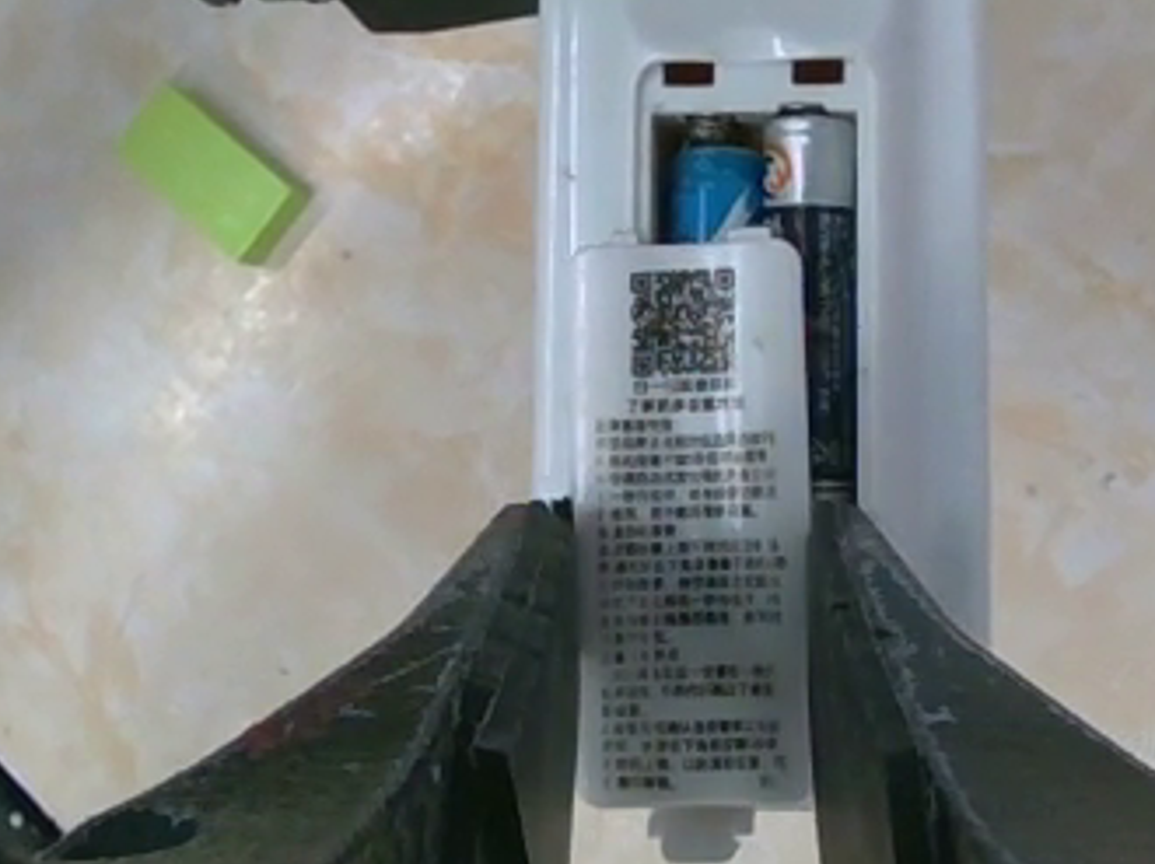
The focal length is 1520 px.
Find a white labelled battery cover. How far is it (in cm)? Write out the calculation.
Location: (680, 526)
Endpoints: (693, 246), (693, 806)
Span in the image = 806 − 246 = 560 px
Real span ≈ 5.4 cm
Depth = focal length × real span ÷ span in the image = 1520 × 5.4 ÷ 560 = 14.7 cm
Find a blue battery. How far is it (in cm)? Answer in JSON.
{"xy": [708, 190], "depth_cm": 15.5}
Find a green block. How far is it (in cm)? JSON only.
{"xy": [215, 173], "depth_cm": 40.7}
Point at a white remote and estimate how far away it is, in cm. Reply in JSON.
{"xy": [757, 68], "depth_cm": 15.7}
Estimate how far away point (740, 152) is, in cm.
15.6
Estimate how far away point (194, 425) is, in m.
0.418
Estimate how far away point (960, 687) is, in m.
0.095
